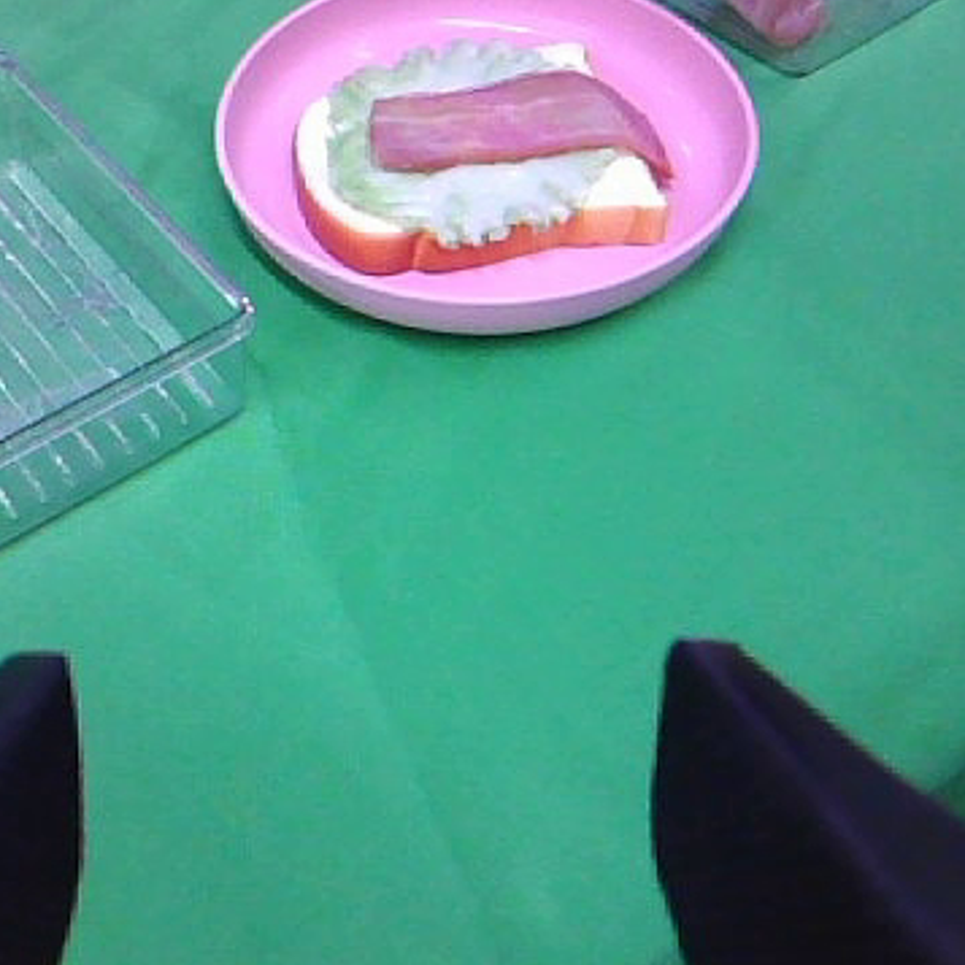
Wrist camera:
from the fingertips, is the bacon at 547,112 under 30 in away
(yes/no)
Yes

